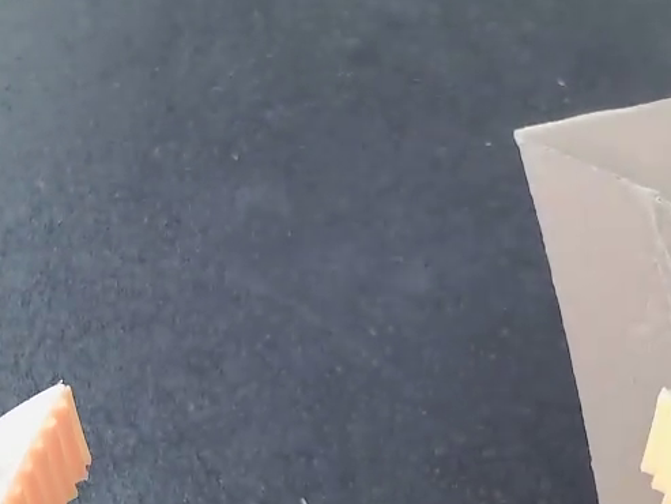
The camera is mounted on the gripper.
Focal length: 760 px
**Question:** Estimate how far pixel column 558, row 93 lies from pixel column 551, row 97 in the physical scene.
**Answer:** 6mm.

**Question:** Figure out whether pixel column 256, row 413 or pixel column 558, row 93 is nearer the camera.
A: pixel column 558, row 93
B: pixel column 256, row 413
**Answer:** B

**Question:** From this vantage point, how far off is pixel column 647, row 96?
A: 263mm
B: 369mm
**Answer:** B

**Question:** camera to pixel column 259, row 368 distance pls
A: 295mm
B: 1351mm
C: 632mm
**Answer:** A

**Question:** Which is further into the scene, pixel column 2, row 269 or pixel column 551, row 97?
A: pixel column 2, row 269
B: pixel column 551, row 97
**Answer:** B

**Question:** distance from pixel column 2, row 269 to pixel column 259, row 368?
A: 134mm
B: 57mm
C: 205mm
D: 88mm
**Answer:** A

